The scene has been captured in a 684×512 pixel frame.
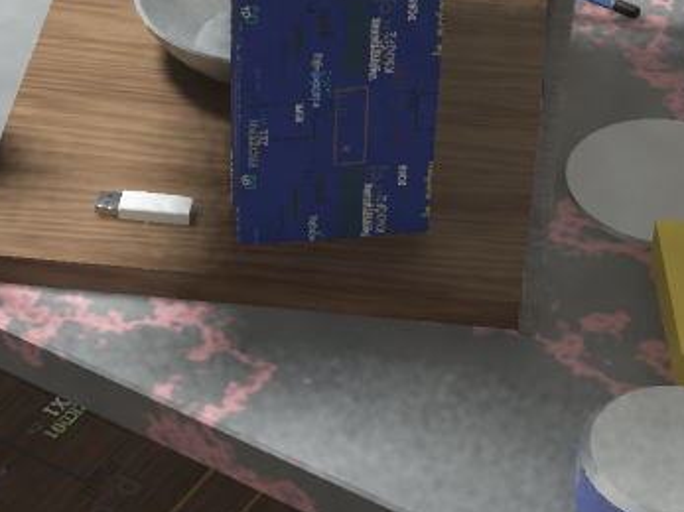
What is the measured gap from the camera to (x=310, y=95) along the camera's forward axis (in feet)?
3.213

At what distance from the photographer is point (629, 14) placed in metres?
1.217

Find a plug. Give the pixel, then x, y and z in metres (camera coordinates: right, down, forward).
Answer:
(146, 207), at (-0.093, -0.023, 1.036)

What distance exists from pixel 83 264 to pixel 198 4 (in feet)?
0.692

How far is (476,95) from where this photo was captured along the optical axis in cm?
113.0

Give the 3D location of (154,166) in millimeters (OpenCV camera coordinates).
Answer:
(-93, -44, 1075)

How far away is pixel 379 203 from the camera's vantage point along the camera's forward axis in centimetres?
102.5

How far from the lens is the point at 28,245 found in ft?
3.362

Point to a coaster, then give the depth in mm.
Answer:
(667, 180), 1100 mm

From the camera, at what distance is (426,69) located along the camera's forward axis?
3.216ft

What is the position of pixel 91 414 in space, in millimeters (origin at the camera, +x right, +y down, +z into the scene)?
(-217, 138, 1889)

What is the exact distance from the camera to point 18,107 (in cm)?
111.0

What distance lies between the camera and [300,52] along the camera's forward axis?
3.161ft
